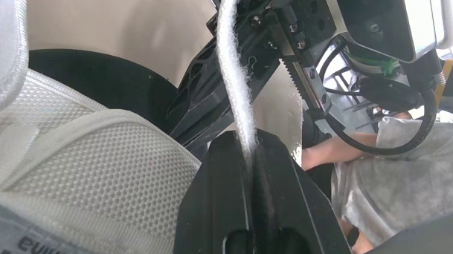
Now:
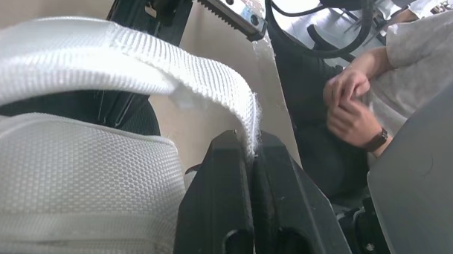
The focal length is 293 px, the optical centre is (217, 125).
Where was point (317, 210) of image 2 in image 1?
on the gripper
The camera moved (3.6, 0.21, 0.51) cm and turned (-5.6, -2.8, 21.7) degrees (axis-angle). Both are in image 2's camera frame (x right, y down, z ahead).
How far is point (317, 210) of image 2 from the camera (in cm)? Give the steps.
Match in image 1: it moves with the camera, so can't triangulate
Estimated depth: about 6.1 cm
